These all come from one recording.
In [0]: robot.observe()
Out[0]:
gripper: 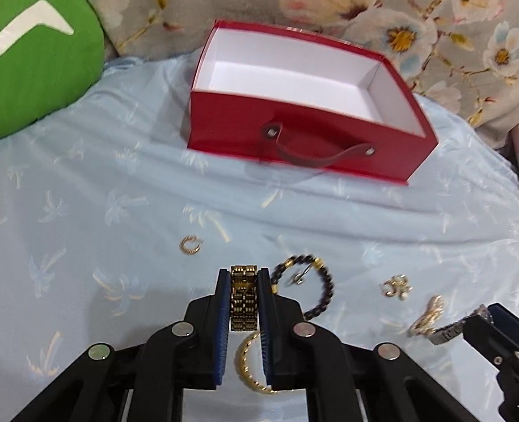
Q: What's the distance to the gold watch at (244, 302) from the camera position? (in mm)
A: 116 millimetres.
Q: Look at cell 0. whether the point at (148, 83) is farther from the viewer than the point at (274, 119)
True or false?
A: True.
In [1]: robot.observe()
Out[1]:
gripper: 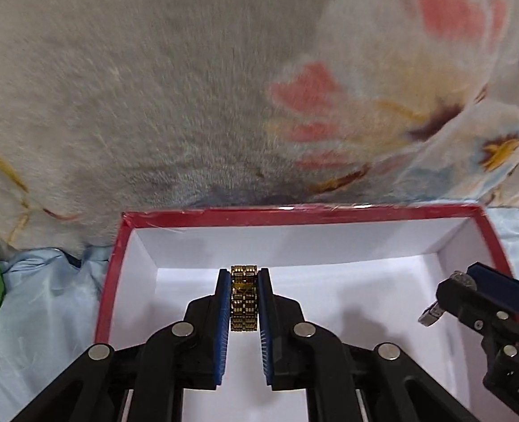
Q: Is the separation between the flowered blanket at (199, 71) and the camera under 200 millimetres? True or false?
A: True.
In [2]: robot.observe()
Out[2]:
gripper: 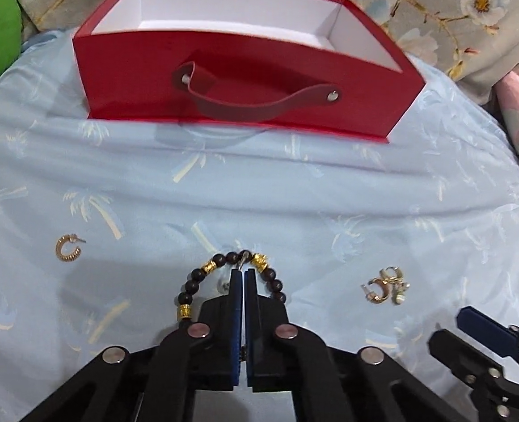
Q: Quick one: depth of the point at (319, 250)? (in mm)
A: 178 millimetres.
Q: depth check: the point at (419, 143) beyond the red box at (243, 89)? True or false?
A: True.
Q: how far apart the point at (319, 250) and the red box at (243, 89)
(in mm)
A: 143 millimetres.
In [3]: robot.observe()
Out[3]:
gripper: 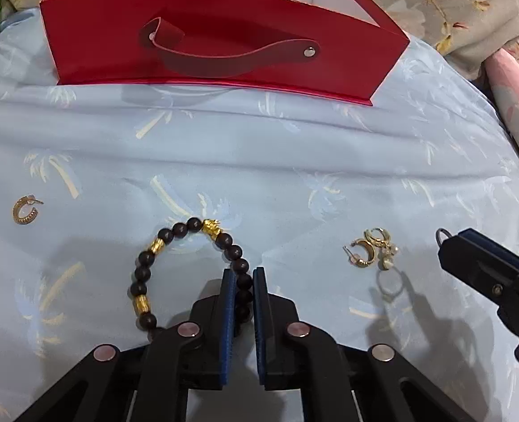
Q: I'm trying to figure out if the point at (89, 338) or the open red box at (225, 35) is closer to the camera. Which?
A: The point at (89, 338).
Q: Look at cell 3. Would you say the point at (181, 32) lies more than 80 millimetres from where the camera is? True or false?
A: True.
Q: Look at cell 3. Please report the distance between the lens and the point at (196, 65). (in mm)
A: 173 millimetres.
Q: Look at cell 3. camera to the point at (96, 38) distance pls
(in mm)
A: 155 millimetres.
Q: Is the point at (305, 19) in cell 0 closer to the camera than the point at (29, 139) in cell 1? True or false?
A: False.
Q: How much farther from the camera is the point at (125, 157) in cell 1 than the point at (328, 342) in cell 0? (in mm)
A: 112 millimetres.
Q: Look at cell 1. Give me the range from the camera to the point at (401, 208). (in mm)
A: 203 millimetres.
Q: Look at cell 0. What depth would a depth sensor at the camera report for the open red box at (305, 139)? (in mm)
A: 313 millimetres.
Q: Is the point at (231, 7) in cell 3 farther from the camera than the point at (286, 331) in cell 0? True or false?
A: True.
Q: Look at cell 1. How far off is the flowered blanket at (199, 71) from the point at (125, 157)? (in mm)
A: 87 millimetres.
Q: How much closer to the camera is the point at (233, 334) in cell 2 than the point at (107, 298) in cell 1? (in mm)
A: 70 millimetres.
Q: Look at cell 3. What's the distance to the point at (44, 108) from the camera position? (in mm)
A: 161 millimetres.
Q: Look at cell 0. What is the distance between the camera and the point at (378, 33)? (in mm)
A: 428 millimetres.
